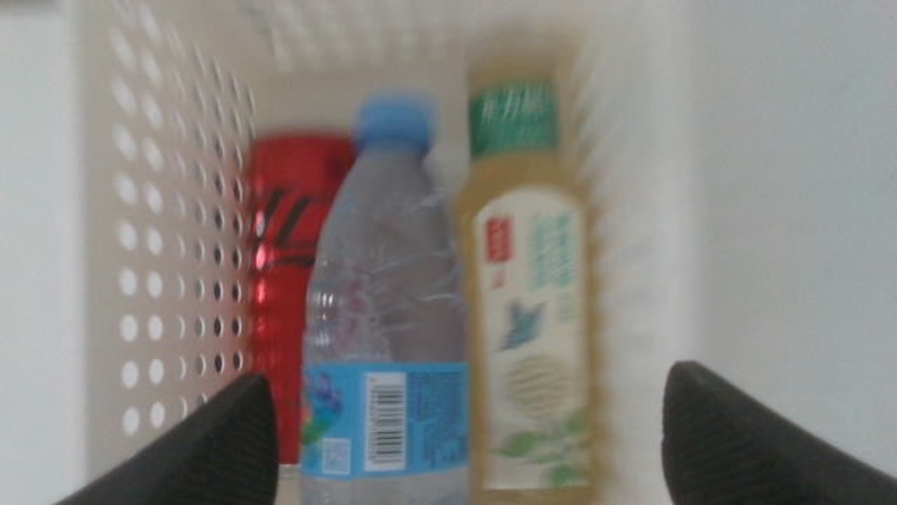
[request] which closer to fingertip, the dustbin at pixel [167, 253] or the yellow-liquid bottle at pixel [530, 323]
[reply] Should be the yellow-liquid bottle.
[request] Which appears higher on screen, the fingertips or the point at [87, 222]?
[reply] The point at [87, 222] is higher in the shot.
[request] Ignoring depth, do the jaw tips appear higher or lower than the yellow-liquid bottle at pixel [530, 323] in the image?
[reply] The jaw tips are lower in the image.
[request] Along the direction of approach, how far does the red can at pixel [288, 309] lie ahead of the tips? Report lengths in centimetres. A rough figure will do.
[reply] Something like 16 cm.
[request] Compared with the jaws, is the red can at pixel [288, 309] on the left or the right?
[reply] Pretty sure it's left.
